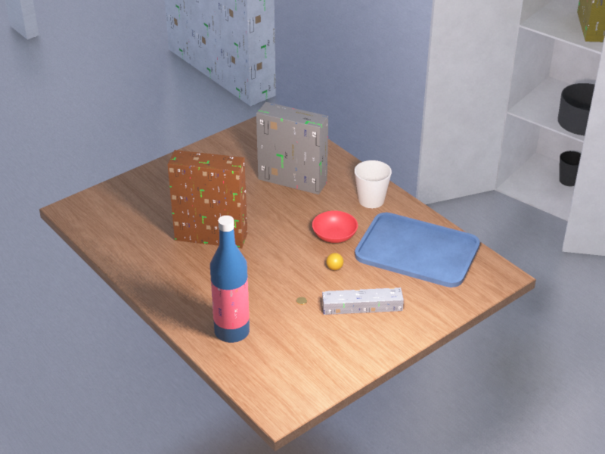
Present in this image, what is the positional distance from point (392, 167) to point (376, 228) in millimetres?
1303

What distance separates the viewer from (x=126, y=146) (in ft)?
12.921

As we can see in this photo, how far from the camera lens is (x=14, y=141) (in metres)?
3.961

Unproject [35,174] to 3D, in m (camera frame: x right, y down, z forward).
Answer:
(-0.949, -0.187, 3.800)

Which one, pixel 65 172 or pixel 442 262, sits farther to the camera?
pixel 65 172

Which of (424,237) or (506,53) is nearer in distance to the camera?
(424,237)

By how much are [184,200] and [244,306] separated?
35.5 cm

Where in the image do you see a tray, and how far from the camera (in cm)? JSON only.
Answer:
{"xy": [417, 249], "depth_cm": 250.0}

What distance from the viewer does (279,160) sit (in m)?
2.655

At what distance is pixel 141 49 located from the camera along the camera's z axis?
4.501 meters

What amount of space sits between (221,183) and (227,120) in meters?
1.710

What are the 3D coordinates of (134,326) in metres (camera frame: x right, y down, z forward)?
(-0.504, 0.298, 3.196)

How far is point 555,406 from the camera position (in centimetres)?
295.0

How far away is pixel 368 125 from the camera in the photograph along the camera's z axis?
4.051 m

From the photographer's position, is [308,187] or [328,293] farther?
[308,187]

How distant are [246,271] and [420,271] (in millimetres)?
467

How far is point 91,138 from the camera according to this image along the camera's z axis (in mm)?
3977

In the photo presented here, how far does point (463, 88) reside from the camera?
11.183ft

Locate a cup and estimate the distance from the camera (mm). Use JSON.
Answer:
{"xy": [372, 182], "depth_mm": 2562}
